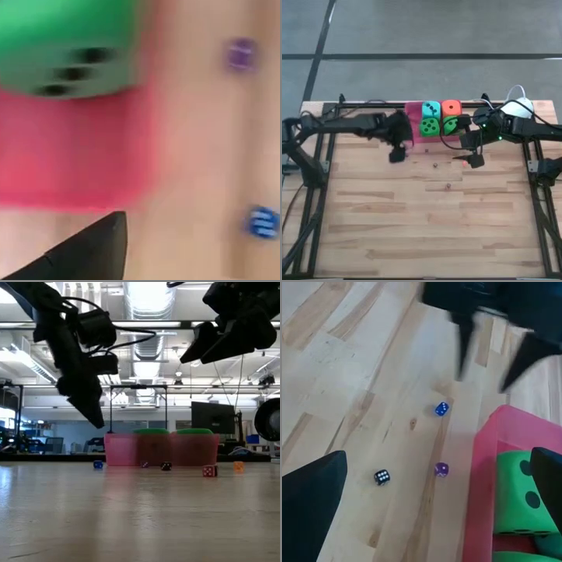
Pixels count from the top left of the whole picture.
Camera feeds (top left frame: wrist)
Let me know the depth of the small blue die @ x=263, y=224.
166 millimeters
Between the small blue die @ x=263, y=224 and pixel x=118, y=20, what's the distance?
114 millimeters
Let me know the depth of pixel x=1, y=0.
134 millimeters
